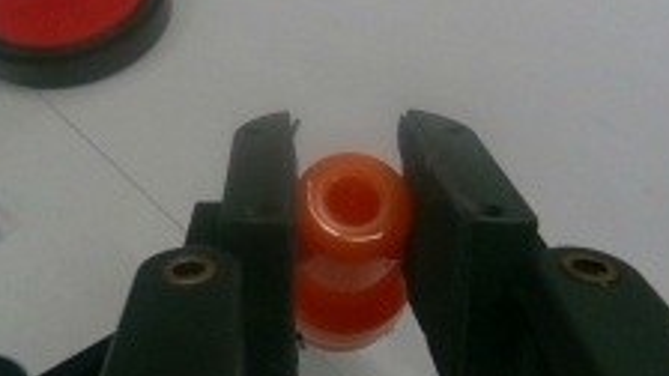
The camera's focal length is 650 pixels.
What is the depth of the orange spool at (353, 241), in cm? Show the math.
Actual size ≈ 2.9 cm
Edges: (350, 348), (356, 154)
Size in pixels = √((356 - 350)² + (348 - 154)²) = 194 px
Depth = focal length × actual size / size in pixels = 650 × 2.9 / 194 = 9.7 cm
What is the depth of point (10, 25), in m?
0.21
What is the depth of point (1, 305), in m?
0.16
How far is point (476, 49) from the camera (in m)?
0.21
